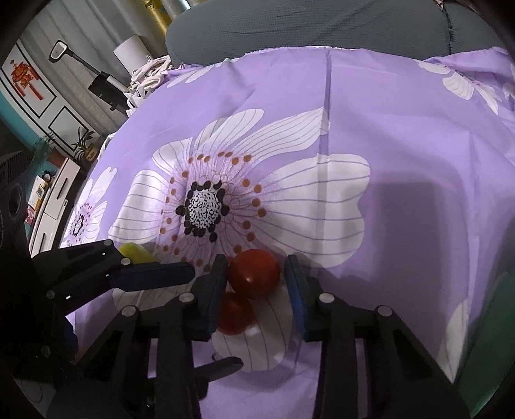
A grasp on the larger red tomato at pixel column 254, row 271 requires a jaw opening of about 3.1 cm.
